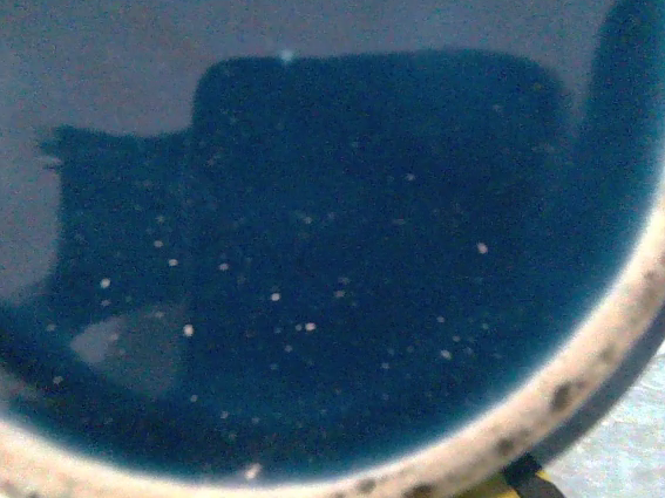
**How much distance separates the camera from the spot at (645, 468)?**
Approx. 11.8 in.

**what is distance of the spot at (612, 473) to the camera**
Approx. 12.3 in.

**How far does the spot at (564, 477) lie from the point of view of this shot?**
Approx. 13.1 in.

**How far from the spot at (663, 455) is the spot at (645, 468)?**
Approx. 0.5 in.

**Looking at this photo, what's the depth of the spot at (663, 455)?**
Approx. 11.6 in.

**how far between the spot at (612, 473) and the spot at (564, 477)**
Approx. 1.3 in.

